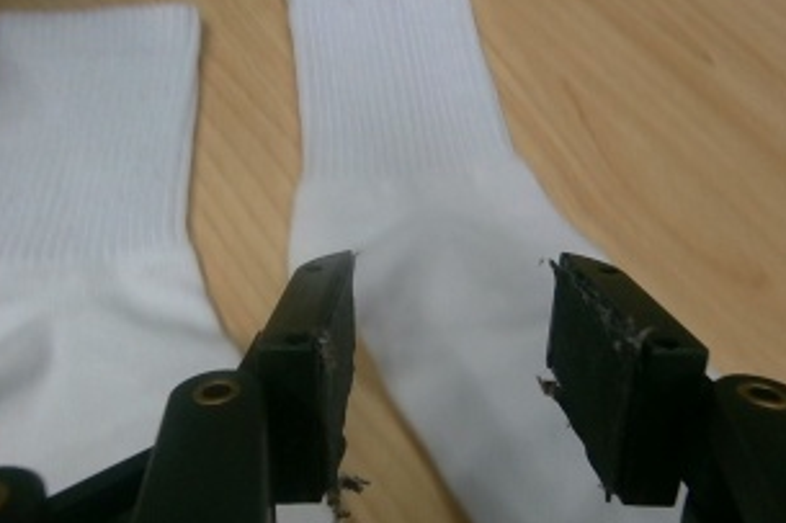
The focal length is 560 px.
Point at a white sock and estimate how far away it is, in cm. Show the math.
Pixel: (421, 194)
Endpoints: (363, 336), (574, 232)
Span in pixels = √((574 − 363)² + (336 − 232)²) = 235 px
Physical span ≈ 7.8 cm
Depth = focal length × physical span ÷ span in pixels = 560 × 7.8 ÷ 235 = 18.6 cm
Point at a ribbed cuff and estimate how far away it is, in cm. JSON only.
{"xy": [70, 181], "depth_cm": 17.6}
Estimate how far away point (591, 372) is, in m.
0.084
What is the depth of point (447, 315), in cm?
17.2
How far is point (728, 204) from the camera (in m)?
0.195
